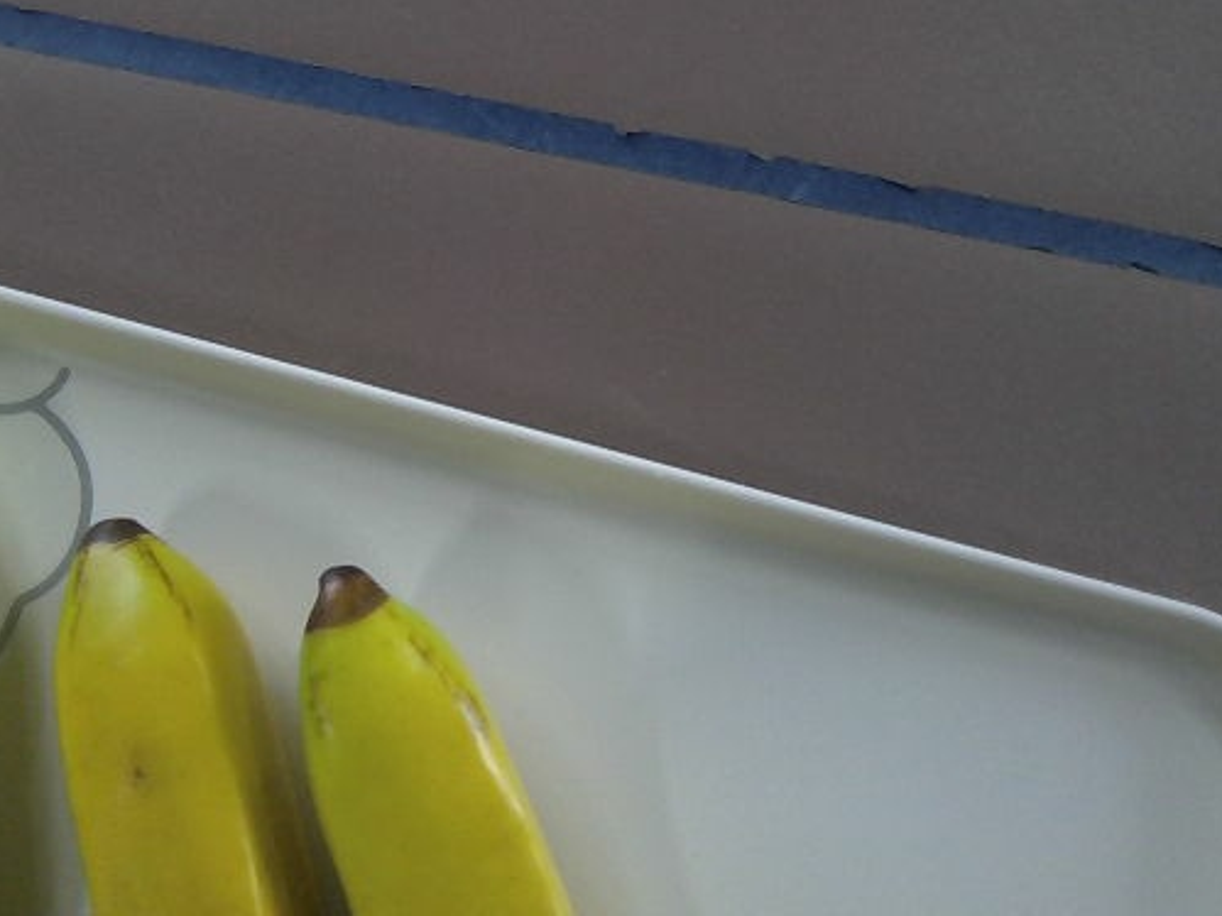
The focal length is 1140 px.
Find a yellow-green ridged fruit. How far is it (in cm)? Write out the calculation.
Location: (422, 799)
Edge pixels: (316, 795), (496, 723)
Size in the image = sqrt((496 - 316)**2 + (795 - 723)**2) = 194 px
Actual size ~ 3.2 cm
Distance from the camera = focal length * actual size / size in the image = 1140 * 3.2 / 194 = 18.8 cm
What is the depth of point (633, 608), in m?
0.230
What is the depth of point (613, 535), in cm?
23.3
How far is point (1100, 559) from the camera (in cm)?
23.7
